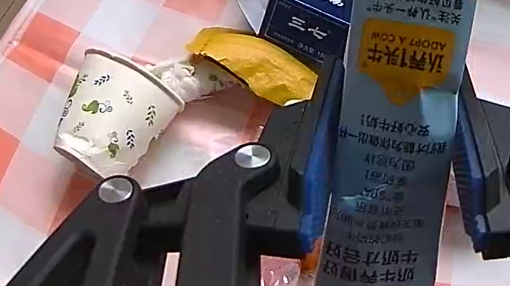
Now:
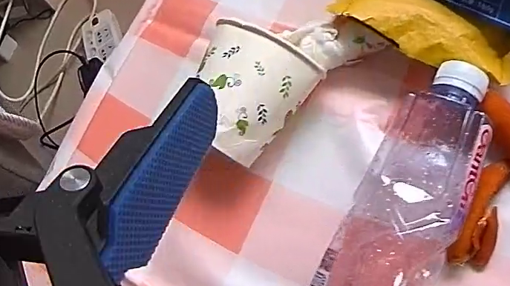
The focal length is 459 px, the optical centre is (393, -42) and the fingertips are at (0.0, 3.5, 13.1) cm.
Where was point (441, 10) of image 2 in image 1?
[285, 56]
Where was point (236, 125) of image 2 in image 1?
[108, 148]
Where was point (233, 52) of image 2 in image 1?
[103, 80]
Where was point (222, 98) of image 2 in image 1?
[94, 122]
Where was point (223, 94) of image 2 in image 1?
[95, 119]
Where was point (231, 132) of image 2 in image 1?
[103, 154]
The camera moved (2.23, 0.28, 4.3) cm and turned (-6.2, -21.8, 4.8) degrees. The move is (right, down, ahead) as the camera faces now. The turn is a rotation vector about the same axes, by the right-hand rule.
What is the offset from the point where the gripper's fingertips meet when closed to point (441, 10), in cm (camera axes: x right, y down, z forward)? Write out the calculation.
Same point in image 1: (285, 56)
Lens distortion: too large to triangulate
Depth: about 30.4 cm
Right of the camera = (x - centre x) * depth / focal length = (441 - 393) * 30.4 / 459 = 3.2 cm
Down from the camera = (y - centre y) * depth / focal length = (10 - (-42)) * 30.4 / 459 = 3.4 cm
From the fingertips = (right, down, depth) - fingertips = (3.2, 3.4, 30.4) - (0.0, 3.5, 13.1) = (3.2, -0.1, 17.3) cm
If I closed now, would that point be between the fingertips? no
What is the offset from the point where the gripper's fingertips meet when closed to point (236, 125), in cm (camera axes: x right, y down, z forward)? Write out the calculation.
Same point in image 1: (108, 148)
Lens distortion: too large to triangulate
Depth: about 24.6 cm
Right of the camera: about -9.3 cm
Down from the camera: about 9.8 cm
From the fingertips = (right, down, depth) - fingertips = (-9.3, 9.8, 24.6) - (0.0, 3.5, 13.1) = (-9.3, 6.3, 11.5) cm
If I closed now, would that point be between the fingertips? no
